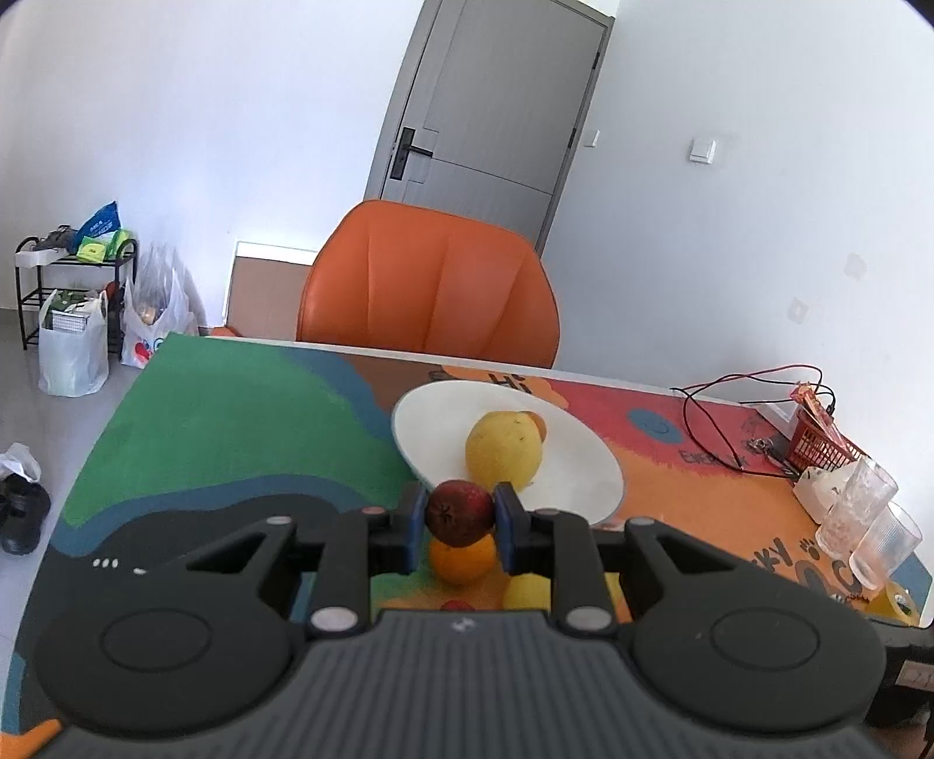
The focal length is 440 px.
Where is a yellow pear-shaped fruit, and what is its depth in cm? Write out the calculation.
Position in the image: (504, 444)
Endpoints: (465, 451), (542, 451)
Apparent size = 542 - 465 = 77 px
True size ≈ 5.8 cm
Depth = focal length * true size / apparent size = 440 * 5.8 / 77 = 33.1 cm
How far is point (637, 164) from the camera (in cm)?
138.5
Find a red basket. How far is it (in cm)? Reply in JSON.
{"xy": [812, 449], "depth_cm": 56.8}
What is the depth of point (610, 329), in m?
1.506
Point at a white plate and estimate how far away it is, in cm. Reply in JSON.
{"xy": [578, 478], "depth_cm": 37.1}
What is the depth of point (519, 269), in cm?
79.9
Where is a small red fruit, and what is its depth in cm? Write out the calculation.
Position in the image: (459, 512)
Endpoints: (429, 498), (490, 529)
Apparent size = sqrt((490 - 429)^2 + (529 - 498)^2) = 68 px
True size ≈ 2.1 cm
Depth = focal length * true size / apparent size = 440 * 2.1 / 68 = 13.6 cm
